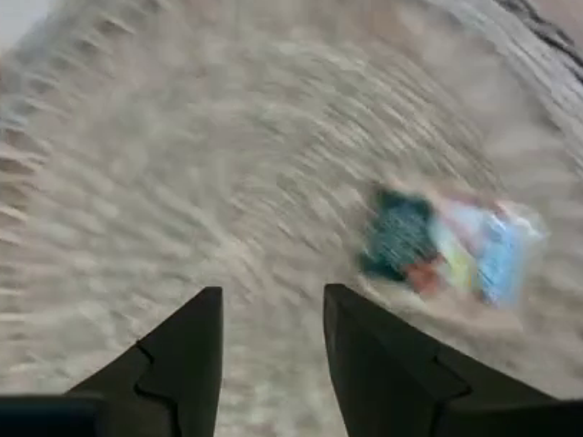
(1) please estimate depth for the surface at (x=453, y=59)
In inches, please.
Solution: 9.4 in.
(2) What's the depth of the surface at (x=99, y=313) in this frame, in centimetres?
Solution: 22.9 cm.
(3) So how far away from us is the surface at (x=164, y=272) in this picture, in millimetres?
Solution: 228 mm.
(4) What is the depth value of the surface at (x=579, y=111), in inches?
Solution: 9.0 in.
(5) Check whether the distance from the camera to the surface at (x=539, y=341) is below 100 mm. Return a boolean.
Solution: False
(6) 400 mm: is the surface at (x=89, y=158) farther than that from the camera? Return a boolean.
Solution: False
